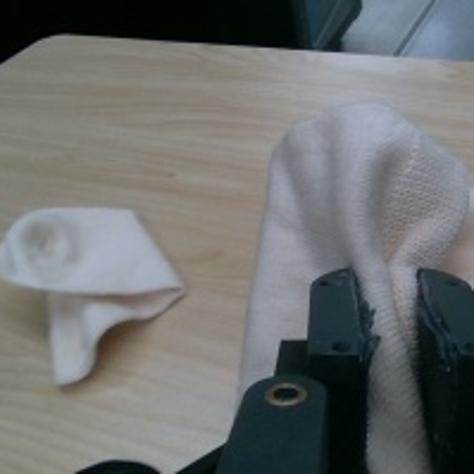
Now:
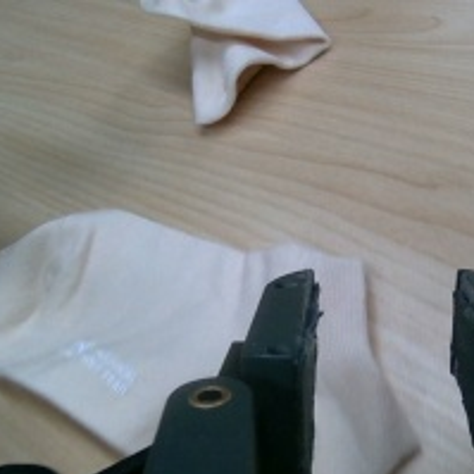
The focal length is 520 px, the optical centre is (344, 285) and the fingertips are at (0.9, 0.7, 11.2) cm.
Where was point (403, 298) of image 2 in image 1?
out of view
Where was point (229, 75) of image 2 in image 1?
[89, 336]
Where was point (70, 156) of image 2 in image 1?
out of view
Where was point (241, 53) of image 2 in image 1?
[100, 315]
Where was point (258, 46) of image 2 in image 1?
[116, 302]
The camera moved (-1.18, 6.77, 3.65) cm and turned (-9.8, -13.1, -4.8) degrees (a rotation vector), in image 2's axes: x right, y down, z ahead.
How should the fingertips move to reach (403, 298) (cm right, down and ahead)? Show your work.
Same point in image 1: out of view, so can't triangulate
Depth by eye ~ 16.7 cm
Right of the camera = (x - centre x) * depth / focal length = (403 - 344) * 16.7 / 520 = 1.9 cm
Down from the camera = (y - centre y) * depth / focal length = (298 - 285) * 16.7 / 520 = 0.4 cm
From the fingertips = (right, down, depth) - fingertips = (1.9, 0.4, 16.7) - (0.9, 0.7, 11.2) = (1.0, -0.3, 5.5) cm
Would the fingertips close on that exact spot? no
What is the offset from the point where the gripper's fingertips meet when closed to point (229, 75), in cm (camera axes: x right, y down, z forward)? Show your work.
Same point in image 1: (89, 336)
Lens distortion: small
With the camera's turn undone = (89, 336) rotated by (9.8, 13.1, 4.8) degrees = (224, 231)
Parallax in y = 231 - 75 = 156 px
Pixels from centre = 231 - 285 = -54 px
Depth = (focal length * move down - pixels from centre * move ahead) / parallax = (520 * 6.77 - (-54) * 3.65) / 156 = (3520.4 - (-197.1)) / 156 = 3717.5 / 156 = 23.8 cm
Right of the camera = (x - centre x) * depth / focal length = (229 - 344) * 23.8 / 520 = -5.3 cm
Down from the camera = (y - centre y) * depth / focal length = (75 - 285) * 23.8 / 520 = -9.6 cm
From the fingertips = (right, down, depth) - fingertips = (-5.3, -9.6, 23.8) - (0.9, 0.7, 11.2) = (-6.2, -10.3, 12.6) cm
Would the fingertips close on that exact spot? no
